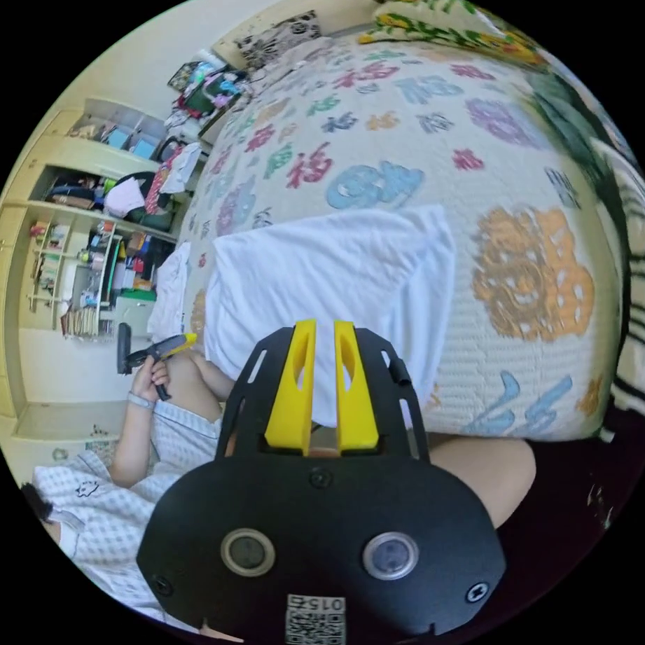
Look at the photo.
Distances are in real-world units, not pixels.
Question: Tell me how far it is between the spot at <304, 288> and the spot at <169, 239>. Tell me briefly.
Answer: 244.1 centimeters

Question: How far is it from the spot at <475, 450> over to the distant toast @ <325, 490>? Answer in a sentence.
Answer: The camera can't see the distant toast from here.

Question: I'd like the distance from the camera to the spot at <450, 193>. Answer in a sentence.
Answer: I'd estimate 19.4 centimeters.

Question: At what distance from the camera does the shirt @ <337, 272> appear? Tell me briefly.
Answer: Roughly 26.2 centimeters.

